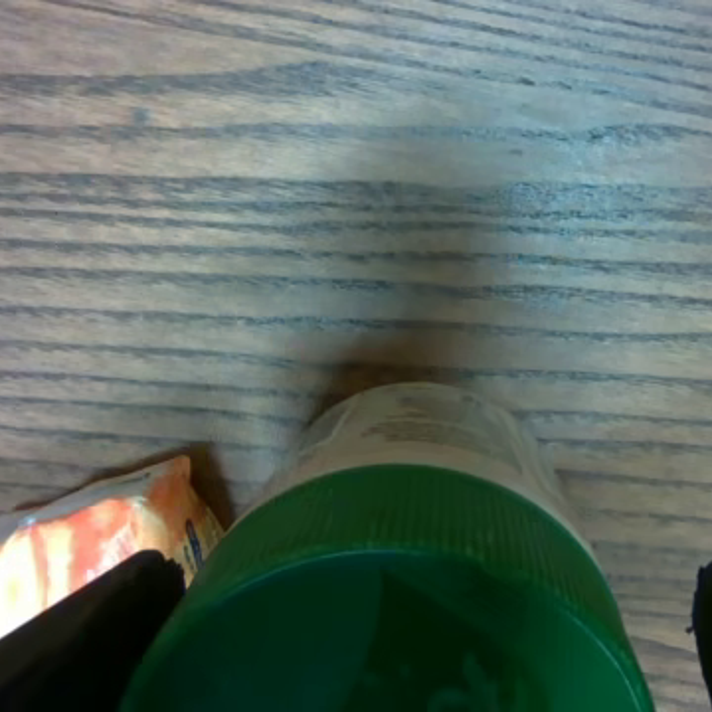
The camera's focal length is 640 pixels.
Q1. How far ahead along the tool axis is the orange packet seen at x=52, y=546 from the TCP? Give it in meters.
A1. roughly 0.028 m

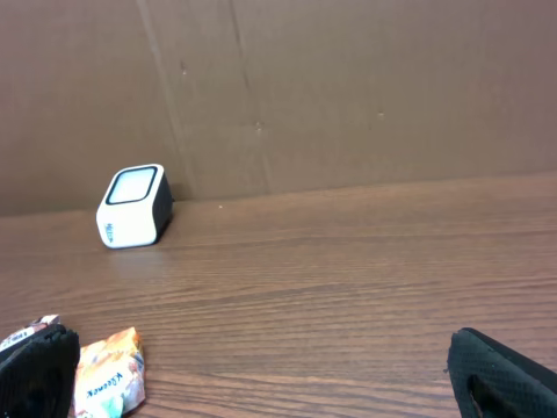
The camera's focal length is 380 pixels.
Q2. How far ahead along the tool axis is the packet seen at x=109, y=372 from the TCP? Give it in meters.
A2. roughly 0.148 m

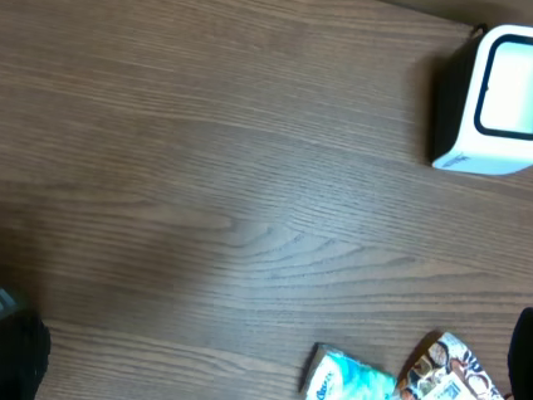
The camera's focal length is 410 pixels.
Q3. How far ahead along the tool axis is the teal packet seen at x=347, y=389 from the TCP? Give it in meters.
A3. roughly 0.174 m

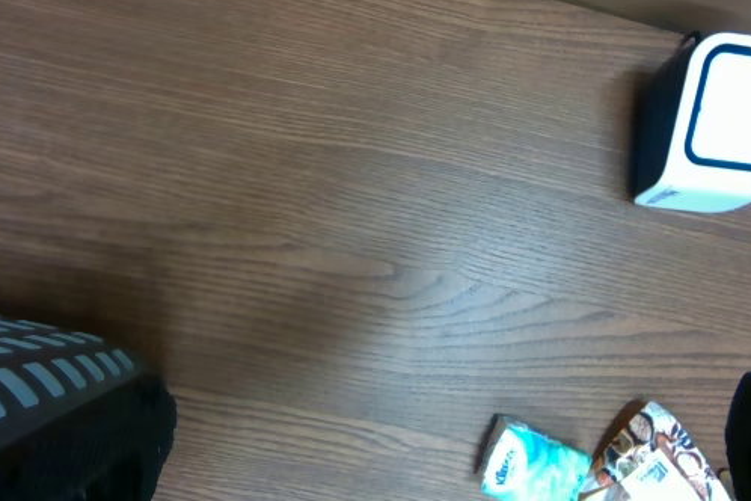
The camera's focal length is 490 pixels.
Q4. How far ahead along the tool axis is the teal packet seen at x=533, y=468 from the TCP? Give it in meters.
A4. roughly 0.176 m

